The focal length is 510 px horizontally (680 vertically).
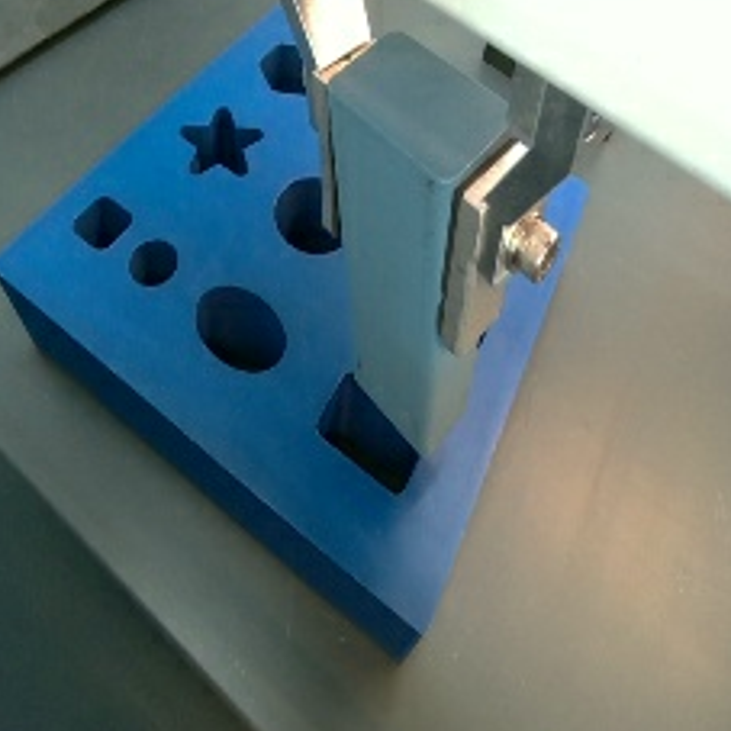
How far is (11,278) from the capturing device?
9.01 inches

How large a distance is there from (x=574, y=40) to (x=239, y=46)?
296mm

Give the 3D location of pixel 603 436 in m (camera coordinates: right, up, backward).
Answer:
(0.139, -0.031, -0.290)

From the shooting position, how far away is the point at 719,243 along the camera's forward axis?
0.373m

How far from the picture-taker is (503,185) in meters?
0.110

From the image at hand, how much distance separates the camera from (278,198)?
270mm

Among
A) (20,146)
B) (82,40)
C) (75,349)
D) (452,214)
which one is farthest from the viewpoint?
(82,40)

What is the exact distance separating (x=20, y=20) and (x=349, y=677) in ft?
1.308

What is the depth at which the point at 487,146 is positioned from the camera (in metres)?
0.113

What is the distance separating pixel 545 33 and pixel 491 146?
0.037 metres

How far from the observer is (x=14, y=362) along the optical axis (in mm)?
266

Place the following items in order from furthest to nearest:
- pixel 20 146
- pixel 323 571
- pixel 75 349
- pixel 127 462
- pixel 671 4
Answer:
pixel 20 146, pixel 127 462, pixel 75 349, pixel 323 571, pixel 671 4

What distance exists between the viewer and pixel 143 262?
251 mm

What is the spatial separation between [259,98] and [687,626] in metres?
0.319

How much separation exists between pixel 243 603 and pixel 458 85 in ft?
0.616

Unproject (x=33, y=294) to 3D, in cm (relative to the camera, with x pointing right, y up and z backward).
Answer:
(-14.9, 2.4, -22.7)

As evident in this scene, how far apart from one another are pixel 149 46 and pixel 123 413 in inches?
9.99

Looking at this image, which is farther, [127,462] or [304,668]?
[127,462]

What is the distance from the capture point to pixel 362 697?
8.64 inches

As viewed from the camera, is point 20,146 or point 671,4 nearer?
point 671,4

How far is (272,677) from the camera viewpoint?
218mm

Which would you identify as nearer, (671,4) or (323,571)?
(671,4)

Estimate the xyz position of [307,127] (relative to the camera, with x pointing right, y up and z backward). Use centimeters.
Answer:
(-3.4, 10.5, -29.6)
